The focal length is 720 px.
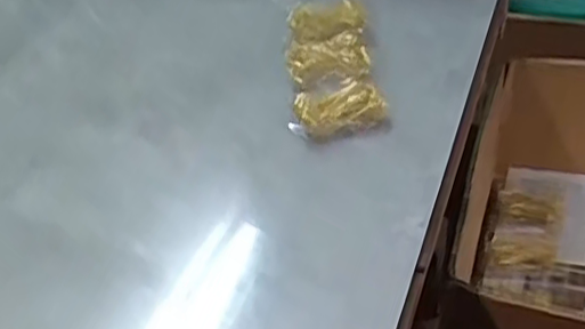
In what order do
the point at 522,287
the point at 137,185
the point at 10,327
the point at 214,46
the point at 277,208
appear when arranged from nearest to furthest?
1. the point at 10,327
2. the point at 277,208
3. the point at 137,185
4. the point at 214,46
5. the point at 522,287

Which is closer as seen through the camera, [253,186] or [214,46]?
[253,186]

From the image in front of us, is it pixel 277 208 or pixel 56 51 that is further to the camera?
pixel 56 51

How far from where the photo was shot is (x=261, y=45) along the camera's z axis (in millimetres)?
700

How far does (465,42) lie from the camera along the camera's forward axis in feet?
2.148

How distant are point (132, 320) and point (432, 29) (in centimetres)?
39.9

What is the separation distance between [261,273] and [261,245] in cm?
2.1

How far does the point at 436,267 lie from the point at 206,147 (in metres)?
0.206

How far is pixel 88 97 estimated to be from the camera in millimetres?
649

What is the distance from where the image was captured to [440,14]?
0.672 meters

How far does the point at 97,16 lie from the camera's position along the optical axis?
77.2 centimetres

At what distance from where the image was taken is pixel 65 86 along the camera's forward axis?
0.671 metres

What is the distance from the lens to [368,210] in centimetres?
50.5

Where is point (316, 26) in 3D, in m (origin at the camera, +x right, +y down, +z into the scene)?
(0.024, -0.135, 0.714)

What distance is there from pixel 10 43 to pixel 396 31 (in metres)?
0.393

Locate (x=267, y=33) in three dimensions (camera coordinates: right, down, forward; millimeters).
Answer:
(-25, -128, 714)

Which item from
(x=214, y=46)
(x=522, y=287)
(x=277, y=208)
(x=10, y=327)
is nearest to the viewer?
(x=10, y=327)

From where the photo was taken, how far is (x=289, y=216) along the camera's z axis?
0.495m

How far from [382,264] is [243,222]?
9.8cm

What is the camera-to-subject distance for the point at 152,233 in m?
0.509

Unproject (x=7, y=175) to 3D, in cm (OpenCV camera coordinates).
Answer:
(-22.5, 0.9, 57.4)

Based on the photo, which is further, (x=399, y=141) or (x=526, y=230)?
(x=526, y=230)

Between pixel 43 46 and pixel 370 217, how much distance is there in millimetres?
419
